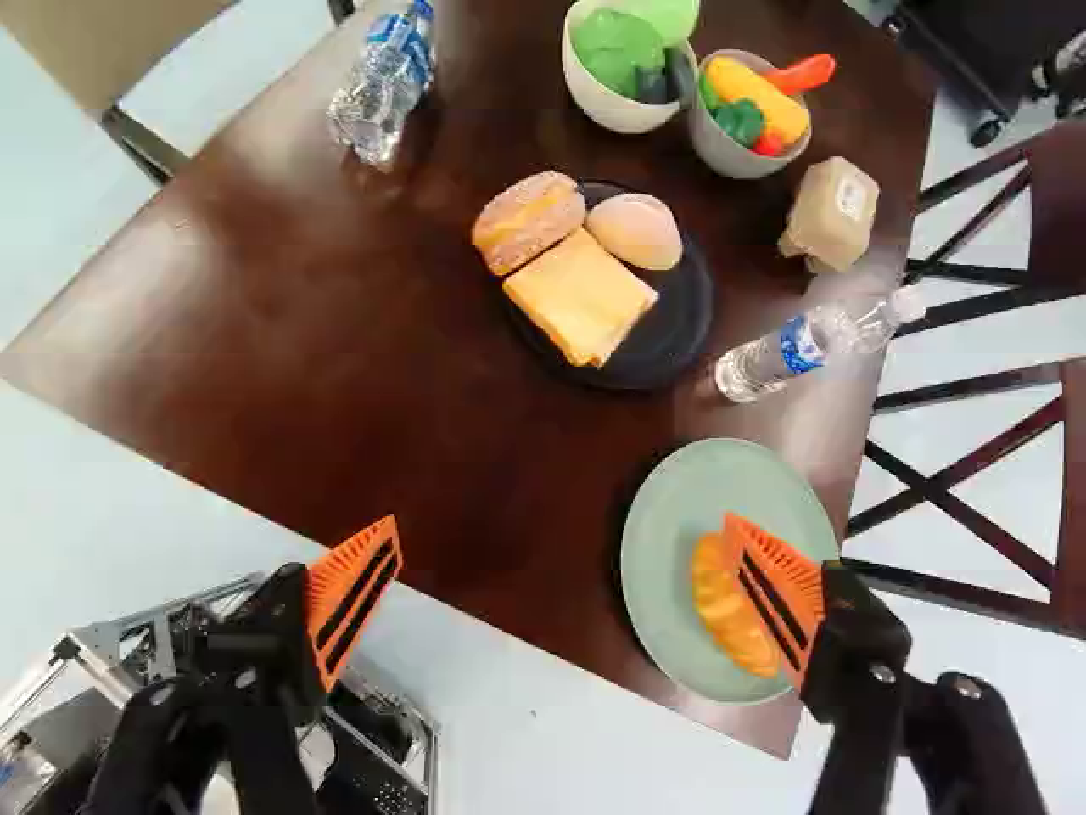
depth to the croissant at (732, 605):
38 cm
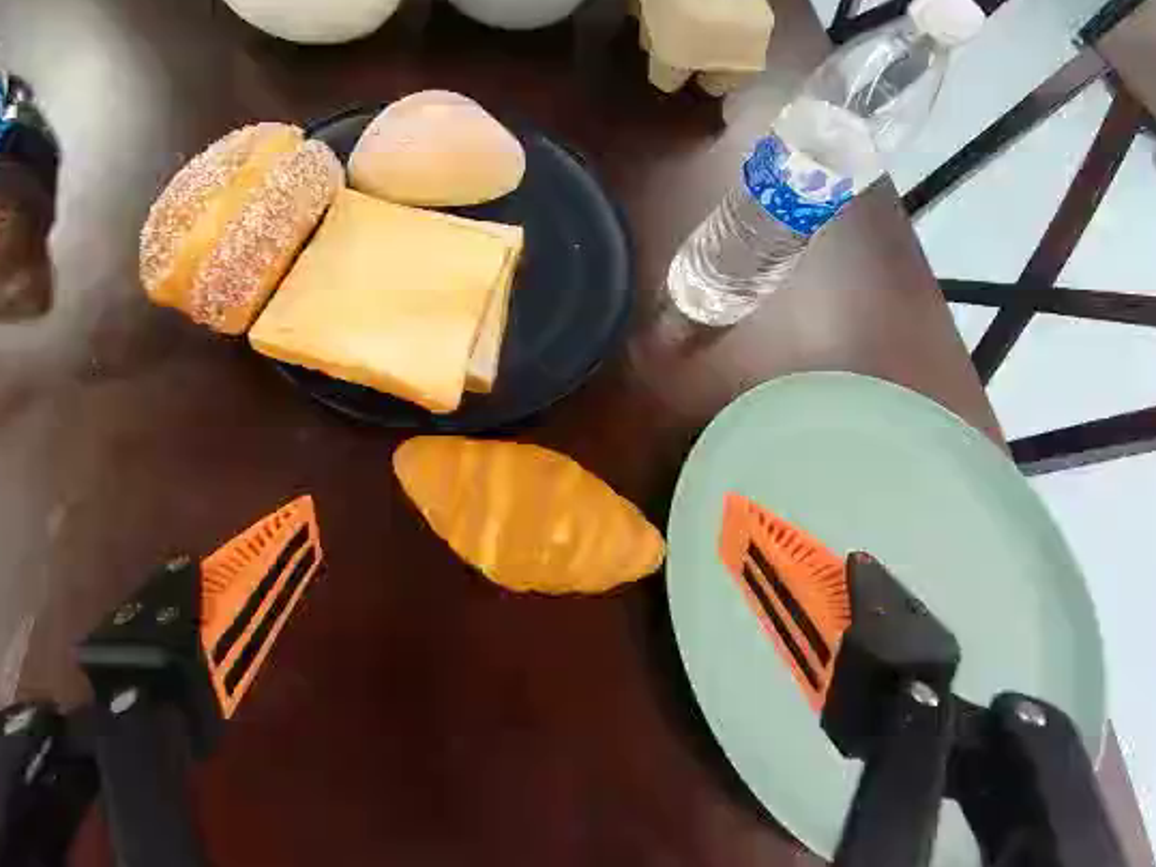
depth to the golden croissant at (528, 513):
23 cm
